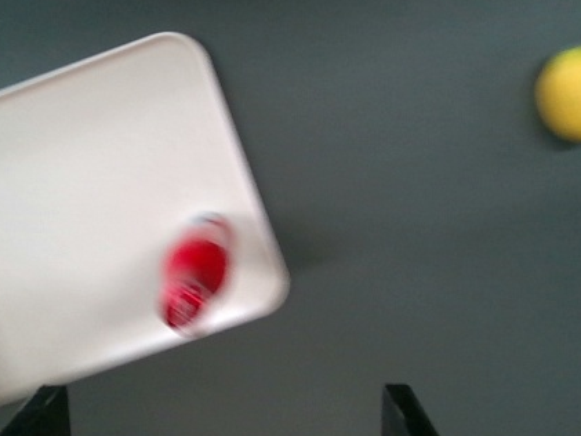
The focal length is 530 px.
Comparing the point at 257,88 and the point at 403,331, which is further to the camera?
the point at 403,331

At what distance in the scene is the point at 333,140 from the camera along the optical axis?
479 mm

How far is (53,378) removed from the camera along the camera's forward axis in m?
0.49

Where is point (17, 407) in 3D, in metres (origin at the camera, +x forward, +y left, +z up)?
(0.498, 0.266, -0.185)

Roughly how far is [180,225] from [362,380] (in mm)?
231

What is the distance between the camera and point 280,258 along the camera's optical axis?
1.621ft

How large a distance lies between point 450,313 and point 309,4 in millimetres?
313

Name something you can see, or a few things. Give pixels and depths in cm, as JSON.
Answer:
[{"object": "tray", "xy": [54, 213], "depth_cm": 46.6}]

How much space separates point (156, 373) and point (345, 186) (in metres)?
0.25

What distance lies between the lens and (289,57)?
46.3 cm

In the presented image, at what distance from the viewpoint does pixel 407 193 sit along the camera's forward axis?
49.4cm

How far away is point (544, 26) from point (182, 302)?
391 mm

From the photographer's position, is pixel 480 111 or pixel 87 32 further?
pixel 480 111

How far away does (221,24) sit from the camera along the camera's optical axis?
453 millimetres

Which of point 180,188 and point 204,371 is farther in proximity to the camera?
point 204,371

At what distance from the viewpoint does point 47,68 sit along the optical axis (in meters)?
0.45

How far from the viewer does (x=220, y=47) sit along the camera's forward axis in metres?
0.46

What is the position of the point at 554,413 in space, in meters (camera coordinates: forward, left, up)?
(0.549, -0.263, -0.195)
